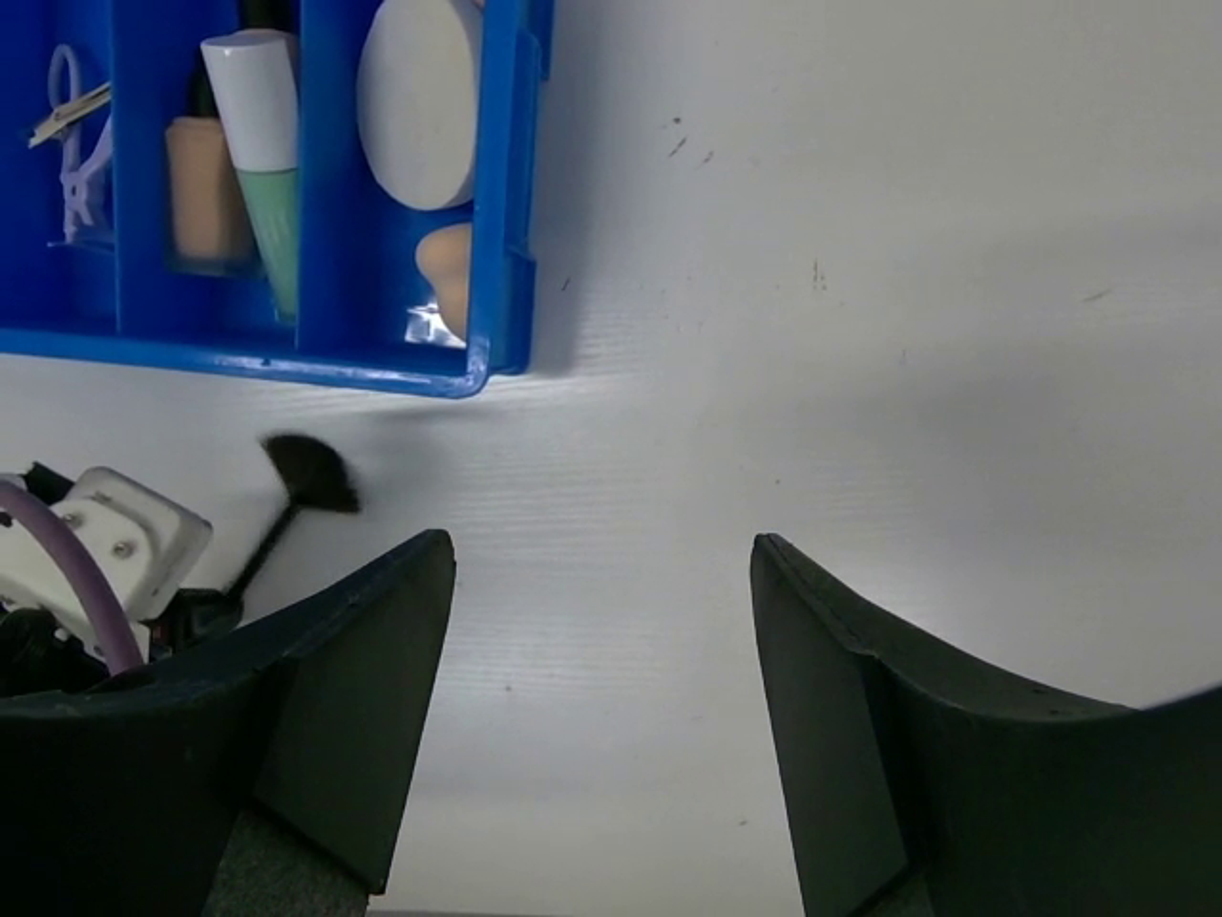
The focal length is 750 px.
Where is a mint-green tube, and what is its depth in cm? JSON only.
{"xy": [270, 191], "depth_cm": 30.7}
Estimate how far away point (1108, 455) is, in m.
0.34
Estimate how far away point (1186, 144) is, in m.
0.31
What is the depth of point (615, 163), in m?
0.34
